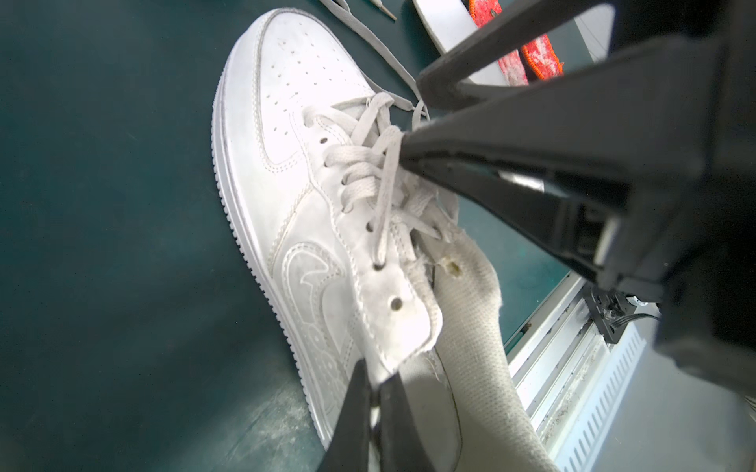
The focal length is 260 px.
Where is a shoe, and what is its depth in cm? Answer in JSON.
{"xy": [347, 235], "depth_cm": 10.0}
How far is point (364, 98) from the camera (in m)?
0.14
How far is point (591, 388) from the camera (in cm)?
27.6
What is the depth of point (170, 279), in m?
0.14
